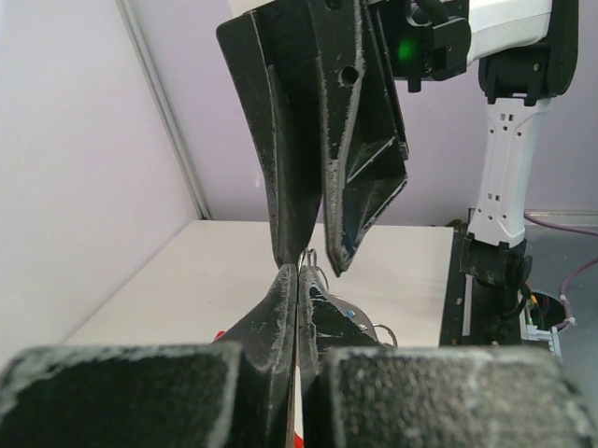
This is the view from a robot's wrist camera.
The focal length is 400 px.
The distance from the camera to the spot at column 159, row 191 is 1.04 meters.
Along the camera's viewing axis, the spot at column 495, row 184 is 0.52 meters out.
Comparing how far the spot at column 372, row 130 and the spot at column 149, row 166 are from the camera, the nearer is the spot at column 372, row 130.
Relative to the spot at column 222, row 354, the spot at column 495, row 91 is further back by 0.45 meters.
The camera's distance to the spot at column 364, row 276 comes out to 0.79 meters.
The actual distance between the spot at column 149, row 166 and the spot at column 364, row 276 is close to 0.60 meters.
